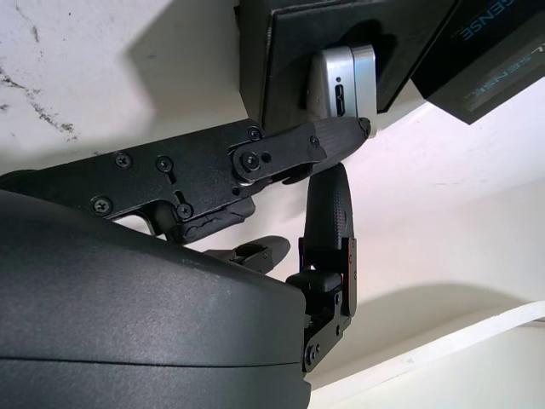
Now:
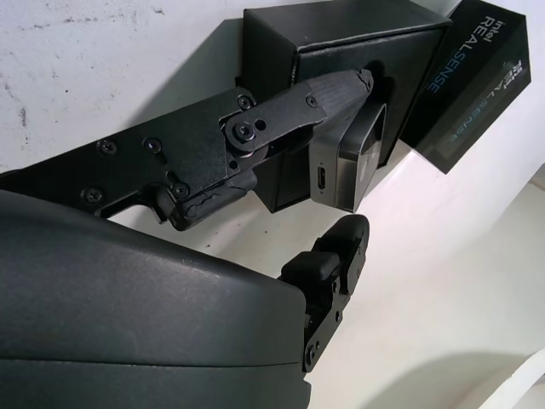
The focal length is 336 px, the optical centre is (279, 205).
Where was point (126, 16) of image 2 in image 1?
out of view
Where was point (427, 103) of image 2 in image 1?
[453, 52]
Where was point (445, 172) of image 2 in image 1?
[469, 123]
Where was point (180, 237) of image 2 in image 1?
hidden
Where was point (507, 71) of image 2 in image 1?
out of view
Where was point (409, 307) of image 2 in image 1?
[427, 232]
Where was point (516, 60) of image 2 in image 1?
out of view
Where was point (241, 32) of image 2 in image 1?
out of view
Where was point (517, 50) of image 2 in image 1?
out of view
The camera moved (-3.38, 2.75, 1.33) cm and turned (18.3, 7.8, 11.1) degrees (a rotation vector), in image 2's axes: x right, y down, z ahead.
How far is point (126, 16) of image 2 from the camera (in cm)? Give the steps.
Same point in image 1: out of view, so can't triangulate
Estimated depth: about 11.3 cm
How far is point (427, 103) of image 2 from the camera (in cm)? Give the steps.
Same point in image 1: (453, 52)
Lens distortion: small
Corrected for the turn = (453, 52) rotated by (-18.3, -7.8, -11.1) degrees = (368, 151)
Parallax in x = 368 - 427 = -59 px
Pixels from centre = 368 - 279 = 89 px
Depth = (focal length * move right - pixels from centre * move ahead) / parallax = (336 * (-3.38) - 89 * 1.33) / (-59) = (-1135.68 - 118.37) / (-59) = -1254.05 / (-59) = 21.3 cm
